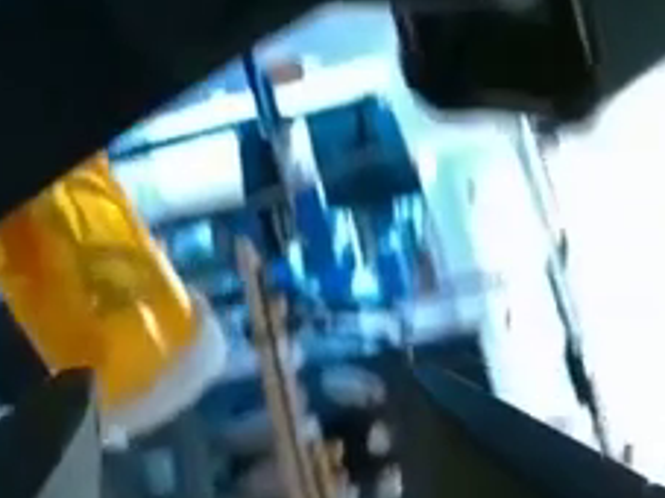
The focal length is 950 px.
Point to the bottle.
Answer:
(92, 294)

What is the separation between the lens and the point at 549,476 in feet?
0.265

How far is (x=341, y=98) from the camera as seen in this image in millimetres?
3805

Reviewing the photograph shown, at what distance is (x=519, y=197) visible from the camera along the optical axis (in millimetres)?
3849

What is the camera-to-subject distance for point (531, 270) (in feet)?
12.483

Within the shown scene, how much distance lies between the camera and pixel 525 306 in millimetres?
3787

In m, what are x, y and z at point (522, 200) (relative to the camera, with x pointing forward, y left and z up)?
(3.847, -0.715, 0.190)

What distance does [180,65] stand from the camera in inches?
5.14

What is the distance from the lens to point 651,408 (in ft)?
12.270

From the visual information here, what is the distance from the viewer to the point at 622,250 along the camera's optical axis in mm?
3824
